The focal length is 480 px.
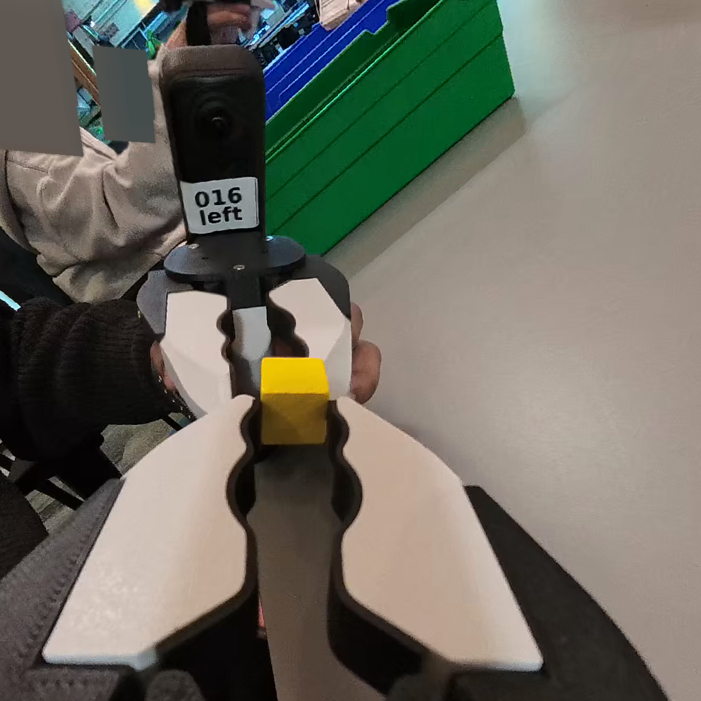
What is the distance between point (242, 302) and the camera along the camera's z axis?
23.9cm

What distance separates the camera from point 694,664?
0.129 metres

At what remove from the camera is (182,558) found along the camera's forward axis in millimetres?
71

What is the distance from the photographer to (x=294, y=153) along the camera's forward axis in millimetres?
440

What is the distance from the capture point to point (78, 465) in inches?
18.24

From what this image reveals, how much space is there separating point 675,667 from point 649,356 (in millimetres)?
121

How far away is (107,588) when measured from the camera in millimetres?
64

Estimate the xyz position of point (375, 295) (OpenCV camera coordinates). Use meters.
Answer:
(0.014, -0.038, 0.381)

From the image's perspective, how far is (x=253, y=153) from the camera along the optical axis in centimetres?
24.2

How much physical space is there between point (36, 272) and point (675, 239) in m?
1.251

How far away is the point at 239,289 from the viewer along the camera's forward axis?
0.775ft

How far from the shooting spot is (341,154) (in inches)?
18.04

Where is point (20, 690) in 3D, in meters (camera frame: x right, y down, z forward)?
(-0.041, 0.042, 0.049)

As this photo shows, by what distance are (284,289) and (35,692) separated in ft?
0.621

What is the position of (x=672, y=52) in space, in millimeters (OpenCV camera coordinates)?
(211, -194, 390)
